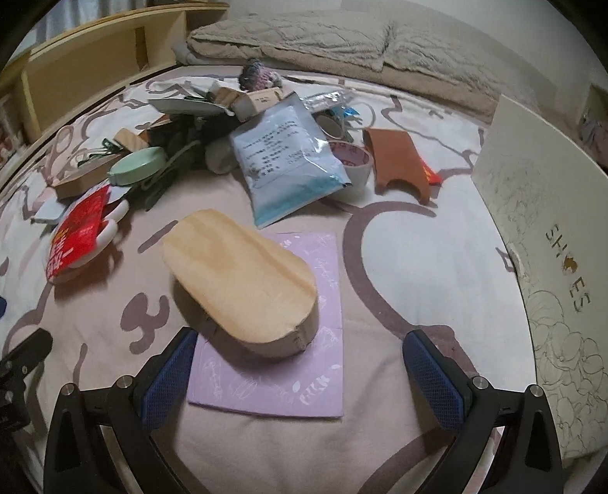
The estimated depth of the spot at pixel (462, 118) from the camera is 324 millimetres.
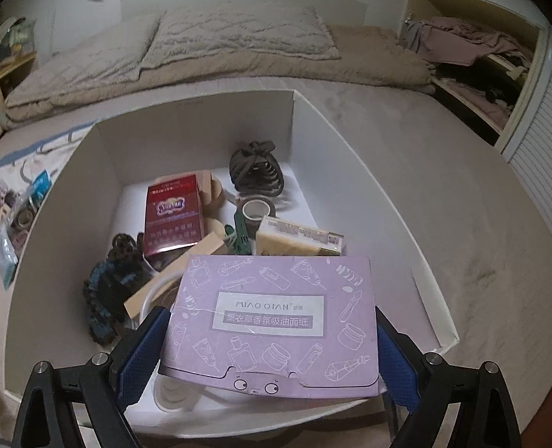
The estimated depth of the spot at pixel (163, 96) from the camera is 586 millimetres.
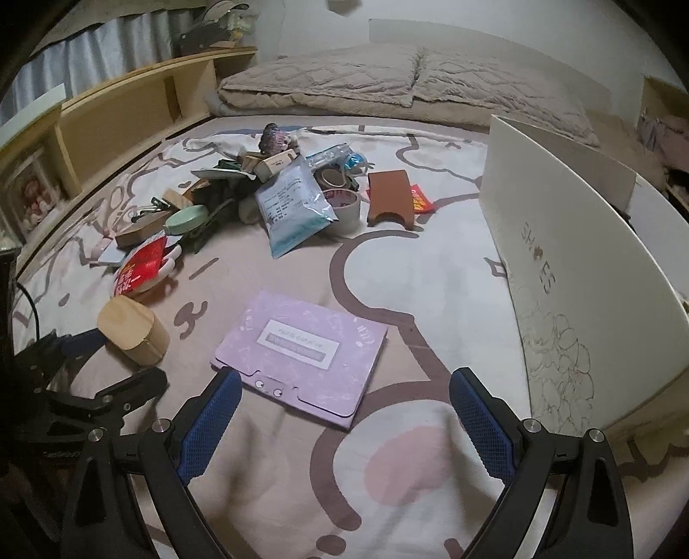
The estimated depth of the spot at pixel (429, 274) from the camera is 207 millimetres.
